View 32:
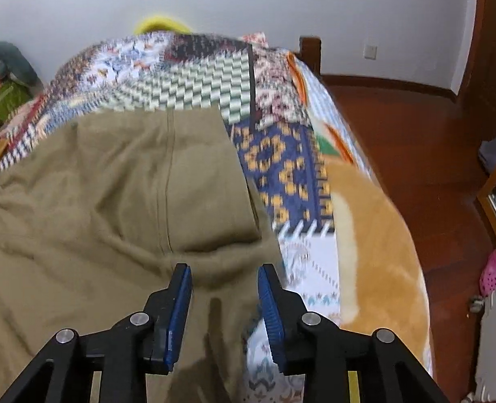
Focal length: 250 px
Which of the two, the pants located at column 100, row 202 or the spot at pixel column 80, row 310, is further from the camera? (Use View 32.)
The pants located at column 100, row 202.
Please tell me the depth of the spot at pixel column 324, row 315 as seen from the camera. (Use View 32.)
0.144 m.
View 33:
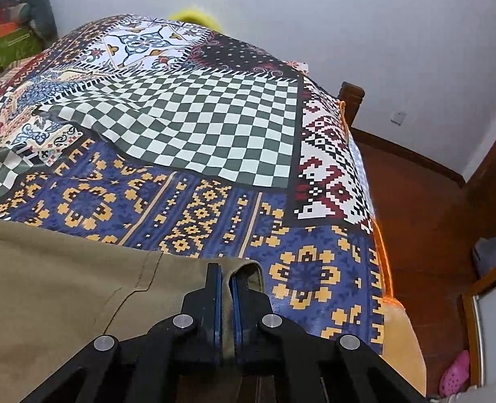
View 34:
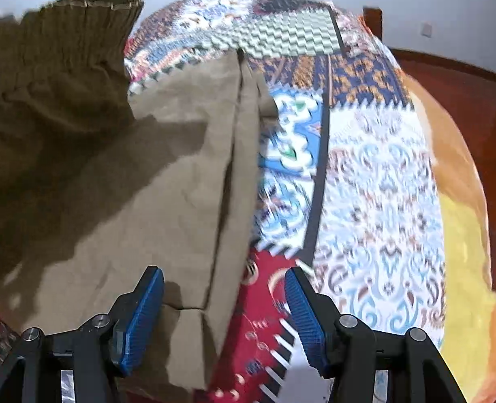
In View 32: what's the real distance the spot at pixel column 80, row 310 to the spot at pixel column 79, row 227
0.068 m.
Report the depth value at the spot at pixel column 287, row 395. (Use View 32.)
0.113 m.
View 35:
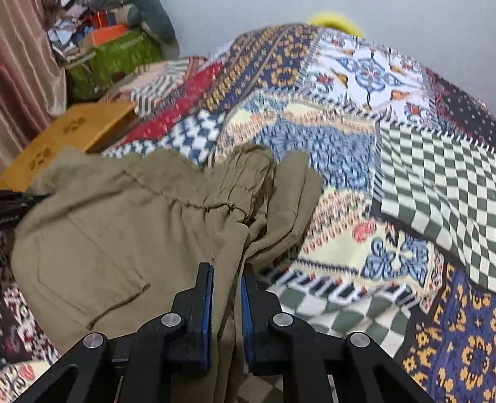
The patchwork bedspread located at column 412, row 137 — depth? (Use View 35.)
0.252 m.
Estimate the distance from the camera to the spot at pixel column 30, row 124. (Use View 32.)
0.383 m.
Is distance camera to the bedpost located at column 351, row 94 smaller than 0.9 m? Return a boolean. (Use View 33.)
True
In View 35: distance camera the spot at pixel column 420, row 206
0.156 m.
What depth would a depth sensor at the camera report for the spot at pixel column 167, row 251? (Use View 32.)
0.164 m.
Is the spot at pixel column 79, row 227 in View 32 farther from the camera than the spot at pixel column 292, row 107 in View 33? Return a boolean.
False
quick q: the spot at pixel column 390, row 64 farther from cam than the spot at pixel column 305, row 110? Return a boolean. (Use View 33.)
True
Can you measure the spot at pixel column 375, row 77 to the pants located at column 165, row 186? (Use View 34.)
0.265 m.
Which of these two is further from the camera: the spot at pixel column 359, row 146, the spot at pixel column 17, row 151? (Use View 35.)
The spot at pixel column 17, row 151.
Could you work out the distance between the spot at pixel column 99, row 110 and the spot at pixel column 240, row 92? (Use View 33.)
0.163 m.
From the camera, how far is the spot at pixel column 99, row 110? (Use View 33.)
0.207 m.
